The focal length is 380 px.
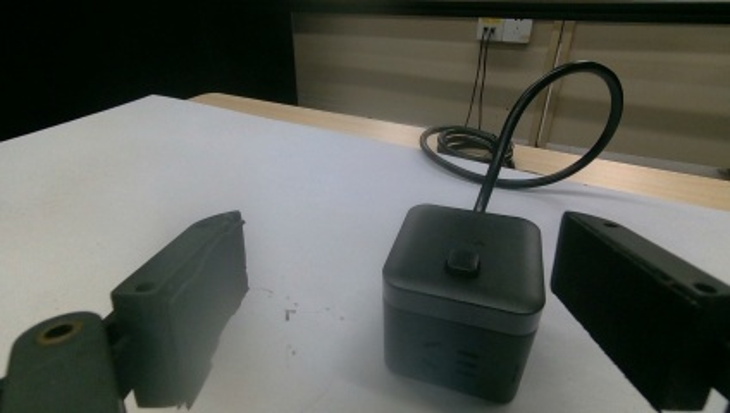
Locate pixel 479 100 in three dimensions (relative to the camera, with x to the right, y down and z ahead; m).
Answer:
(0.420, -0.385, 1.363)

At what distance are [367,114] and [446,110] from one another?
34.8 cm

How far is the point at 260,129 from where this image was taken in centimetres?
42.9

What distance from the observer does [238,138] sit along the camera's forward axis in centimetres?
41.0

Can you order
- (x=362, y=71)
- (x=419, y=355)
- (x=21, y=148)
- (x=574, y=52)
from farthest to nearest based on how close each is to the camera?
(x=362, y=71) → (x=574, y=52) → (x=21, y=148) → (x=419, y=355)

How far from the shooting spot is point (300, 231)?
264 millimetres

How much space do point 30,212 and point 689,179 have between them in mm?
568

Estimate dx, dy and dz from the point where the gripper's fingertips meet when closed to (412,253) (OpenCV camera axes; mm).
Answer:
(11, 13, 40)

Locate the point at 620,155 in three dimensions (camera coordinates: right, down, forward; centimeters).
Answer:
(84.6, -16.6, 122.7)

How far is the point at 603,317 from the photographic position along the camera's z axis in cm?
8.1

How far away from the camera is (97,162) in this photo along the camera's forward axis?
0.375 m

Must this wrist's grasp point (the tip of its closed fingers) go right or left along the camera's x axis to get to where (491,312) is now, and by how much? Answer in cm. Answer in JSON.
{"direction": "right", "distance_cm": 3.5}

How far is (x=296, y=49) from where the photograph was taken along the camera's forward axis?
1.613 meters

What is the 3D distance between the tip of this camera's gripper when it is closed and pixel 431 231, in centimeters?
5.6

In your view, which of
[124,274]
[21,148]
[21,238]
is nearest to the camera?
[124,274]

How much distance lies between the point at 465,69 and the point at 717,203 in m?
1.137

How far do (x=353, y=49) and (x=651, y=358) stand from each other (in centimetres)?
157.4

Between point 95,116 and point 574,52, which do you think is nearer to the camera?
point 95,116

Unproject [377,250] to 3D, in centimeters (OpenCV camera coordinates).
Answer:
(0.9, 2.9, 24.3)

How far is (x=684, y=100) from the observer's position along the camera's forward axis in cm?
108.6

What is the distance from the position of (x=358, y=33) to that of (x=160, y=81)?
0.808 meters

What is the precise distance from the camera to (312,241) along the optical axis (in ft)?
0.830

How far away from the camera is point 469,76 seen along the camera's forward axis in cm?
133.4

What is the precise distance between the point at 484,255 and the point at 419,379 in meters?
0.063

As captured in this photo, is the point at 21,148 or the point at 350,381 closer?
the point at 350,381

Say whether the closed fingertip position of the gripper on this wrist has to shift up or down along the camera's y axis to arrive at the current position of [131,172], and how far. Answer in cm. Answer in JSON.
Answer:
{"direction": "up", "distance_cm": 3.8}
